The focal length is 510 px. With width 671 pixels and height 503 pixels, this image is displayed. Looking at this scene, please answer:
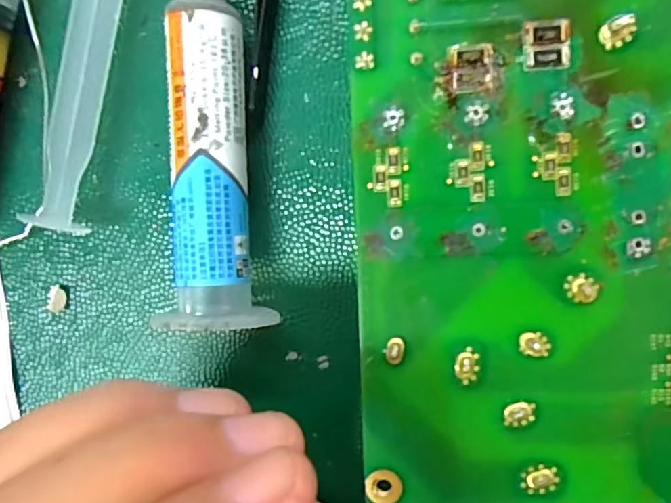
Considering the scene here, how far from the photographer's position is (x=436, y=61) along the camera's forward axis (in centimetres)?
9.9

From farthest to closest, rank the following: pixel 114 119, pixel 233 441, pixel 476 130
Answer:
1. pixel 114 119
2. pixel 476 130
3. pixel 233 441

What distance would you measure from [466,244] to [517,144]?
0.069 feet

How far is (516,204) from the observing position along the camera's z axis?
96 mm

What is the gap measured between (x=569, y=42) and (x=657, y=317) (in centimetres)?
5.4

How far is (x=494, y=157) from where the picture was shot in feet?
0.318

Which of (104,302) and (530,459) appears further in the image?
(104,302)

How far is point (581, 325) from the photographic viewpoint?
0.094m

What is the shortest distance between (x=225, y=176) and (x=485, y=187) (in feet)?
0.207

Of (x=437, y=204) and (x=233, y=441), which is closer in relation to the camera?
(x=233, y=441)

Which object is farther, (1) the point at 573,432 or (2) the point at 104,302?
(2) the point at 104,302

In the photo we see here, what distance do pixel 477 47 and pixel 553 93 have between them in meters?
0.017

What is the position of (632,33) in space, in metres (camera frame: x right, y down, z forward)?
(0.054, -0.040, 0.092)

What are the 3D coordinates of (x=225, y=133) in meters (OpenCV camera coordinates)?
(-0.026, -0.028, 0.128)

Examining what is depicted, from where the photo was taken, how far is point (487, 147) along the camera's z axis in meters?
0.097

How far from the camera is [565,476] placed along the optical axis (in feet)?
0.309

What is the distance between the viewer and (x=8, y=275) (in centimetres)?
15.9

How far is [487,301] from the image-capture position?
98mm

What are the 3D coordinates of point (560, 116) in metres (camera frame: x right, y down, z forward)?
(0.042, -0.025, 0.094)

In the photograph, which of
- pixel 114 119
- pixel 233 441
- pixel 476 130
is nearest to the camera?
pixel 233 441

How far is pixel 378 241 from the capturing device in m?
0.101

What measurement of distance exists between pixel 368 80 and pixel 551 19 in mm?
35

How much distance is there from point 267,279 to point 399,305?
0.169ft
